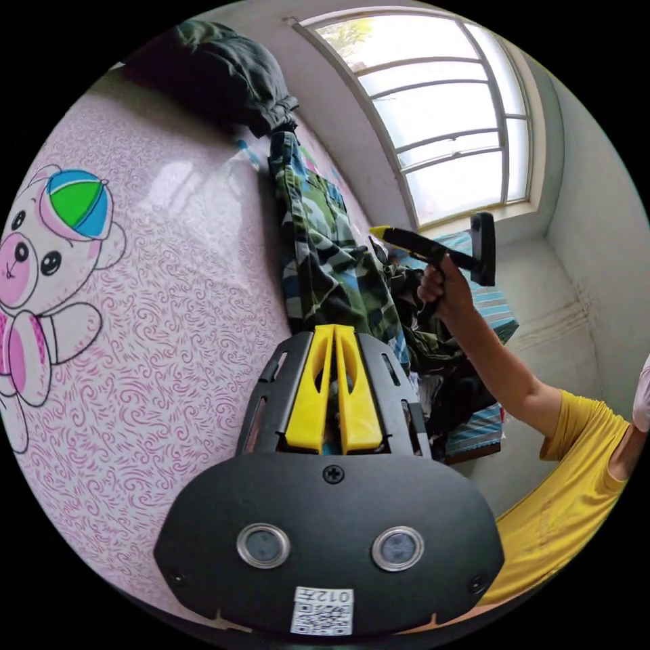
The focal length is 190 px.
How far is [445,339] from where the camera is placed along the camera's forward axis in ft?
2.672
